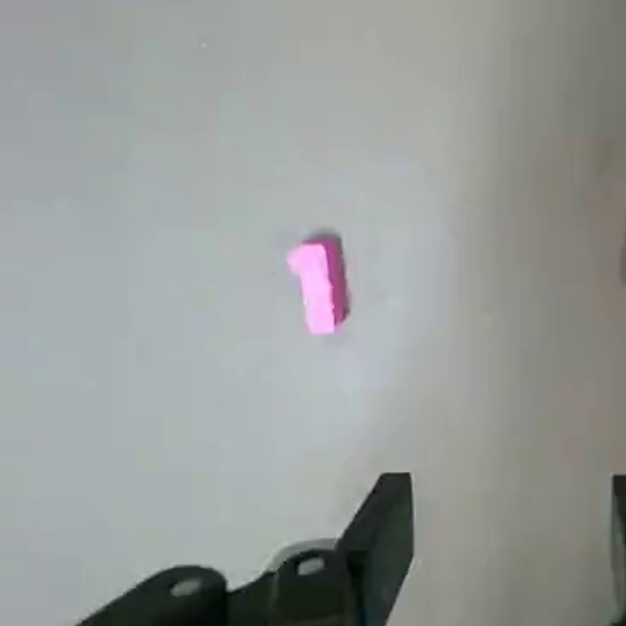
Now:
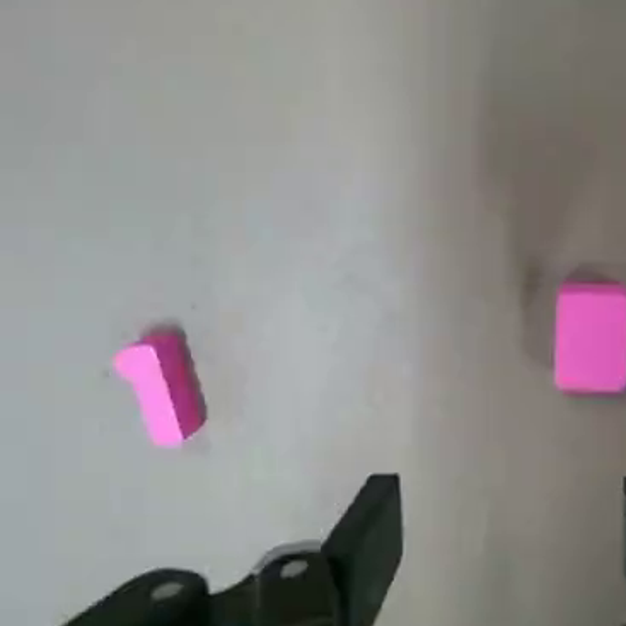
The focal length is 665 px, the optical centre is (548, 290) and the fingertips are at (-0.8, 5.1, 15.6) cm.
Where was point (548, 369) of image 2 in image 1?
out of view
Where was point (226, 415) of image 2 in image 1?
[365, 312]
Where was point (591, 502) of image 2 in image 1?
out of view
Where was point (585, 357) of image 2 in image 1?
out of view
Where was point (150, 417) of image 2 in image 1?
[309, 306]
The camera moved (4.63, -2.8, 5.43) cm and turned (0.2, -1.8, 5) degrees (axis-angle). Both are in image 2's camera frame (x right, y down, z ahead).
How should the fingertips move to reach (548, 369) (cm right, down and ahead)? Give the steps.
In image 1: out of view, so can't triangulate
Estimated depth ≈ 22.6 cm
Right of the camera = (x - centre x) · depth / focal length = (548 - 548) · 22.6 / 665 = 0.0 cm
Down from the camera = (y - centre y) · depth / focal length = (369 - 290) · 22.6 / 665 = 2.7 cm
From the fingertips = (right, down, depth) - fingertips = (0.0, 2.7, 22.6) - (-0.8, 5.1, 15.6) = (0.8, -2.4, 7.0) cm
If I closed now, would that point be between the fingertips? no
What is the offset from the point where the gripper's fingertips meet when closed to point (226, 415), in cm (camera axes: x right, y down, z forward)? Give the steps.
In image 1: (365, 312)
Lens distortion: small
Corrected for the turn = (365, 312) rotated by (-0.2, 1.8, -5) degrees = (390, 329)
Shift in x = 390 - 226 = 164 px
Pixels from centre = 390 - 548 = -158 px
Depth = (focal length · move right - pixels from centre · move ahead) / shift = (665 · 4.63 - (-158) · 5.43) / 164 = (3078.95 - (-857.94)) / 164 = 3936.89 / 164 = 24.0 cm
Right of the camera ≈ -11.8 cm
Down from the camera ≈ 4.5 cm
From the fingertips = (right, down, depth) - fingertips = (-11.8, 4.5, 24.0) - (-0.8, 5.1, 15.6) = (-11.0, -0.6, 8.4) cm
If I closed now, would that point be between the fingertips? no
